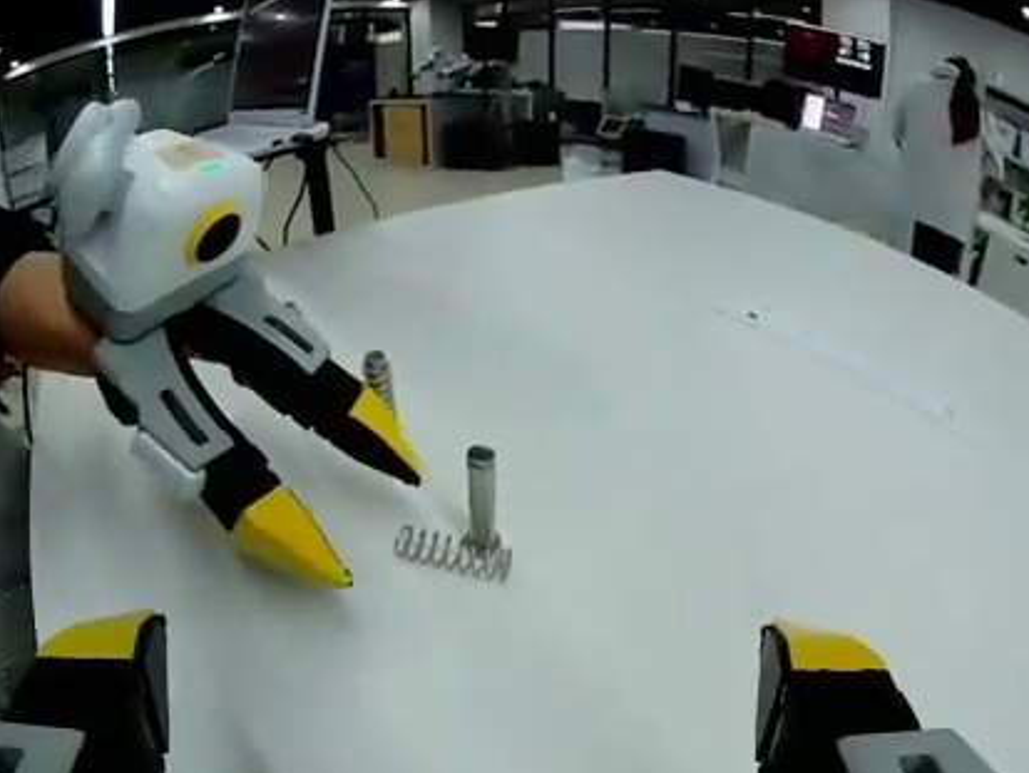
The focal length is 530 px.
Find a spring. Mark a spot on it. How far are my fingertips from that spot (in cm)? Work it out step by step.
Where the fingertips would meet: at (468, 640), depth ≈ 12.5 cm
Spring: at (418, 545), depth ≈ 24.6 cm
Ahead = object depth − fingertip depth = 24.6 − 12.5 = 12.1 cm
Right of the fingertips ≈ -2.0 cm
Down from the fingertips ≈ 0.8 cm
Straight-line distance = √(ahead² + right² + down²) = √(12.1² + (-2.0)² + 0.8²) = 12.3 cm
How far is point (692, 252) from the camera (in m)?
0.584
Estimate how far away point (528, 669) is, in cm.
18.9
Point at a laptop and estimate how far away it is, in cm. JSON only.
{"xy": [274, 85], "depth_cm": 56.4}
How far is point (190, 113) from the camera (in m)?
4.567
